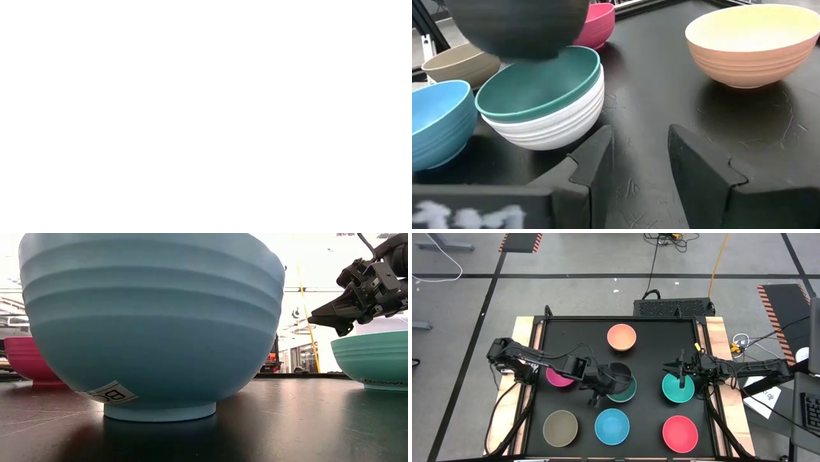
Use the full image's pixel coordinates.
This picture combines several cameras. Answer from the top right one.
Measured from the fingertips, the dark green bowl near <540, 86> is twenty-eight centimetres away.
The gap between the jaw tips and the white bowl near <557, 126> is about sixteen centimetres.
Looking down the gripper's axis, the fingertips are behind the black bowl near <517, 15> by thirteen centimetres.
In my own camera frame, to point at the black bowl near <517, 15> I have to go up.
